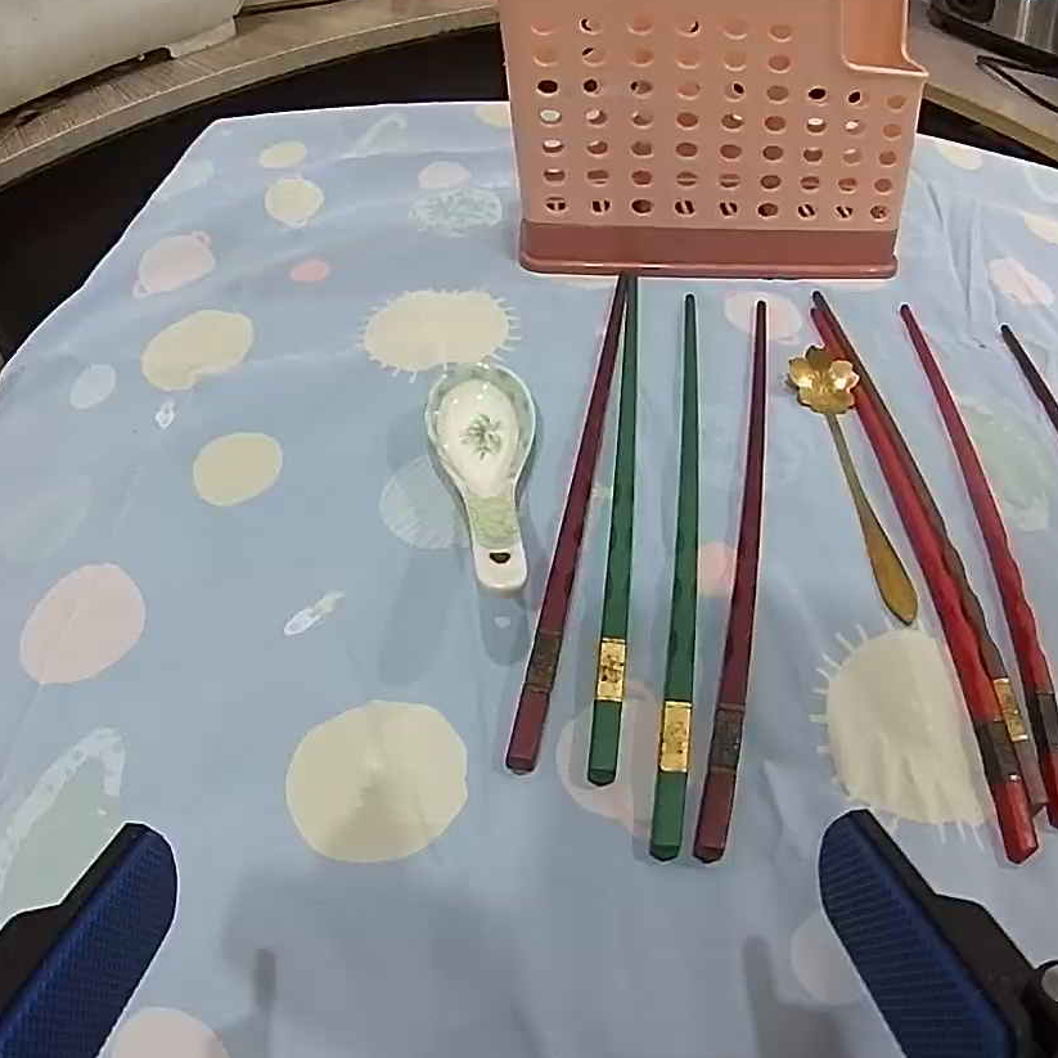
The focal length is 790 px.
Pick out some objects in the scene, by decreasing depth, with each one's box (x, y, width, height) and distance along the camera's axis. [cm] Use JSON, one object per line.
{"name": "white ceramic spoon", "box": [427, 361, 109, 230], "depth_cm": 27.8}
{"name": "gold metal spoon", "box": [788, 347, 130, 278], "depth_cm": 26.8}
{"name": "green chopstick", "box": [587, 278, 52, 507], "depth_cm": 21.7}
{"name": "dark red chopstick", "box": [505, 274, 127, 499], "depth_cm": 20.3}
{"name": "dark red chopstick", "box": [693, 301, 74, 562], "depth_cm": 17.9}
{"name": "green chopstick", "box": [649, 296, 52, 564], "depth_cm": 17.9}
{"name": "dark red chopstick", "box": [814, 292, 223, 518], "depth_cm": 17.5}
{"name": "dark red chopstick", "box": [812, 292, 225, 571], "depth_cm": 17.1}

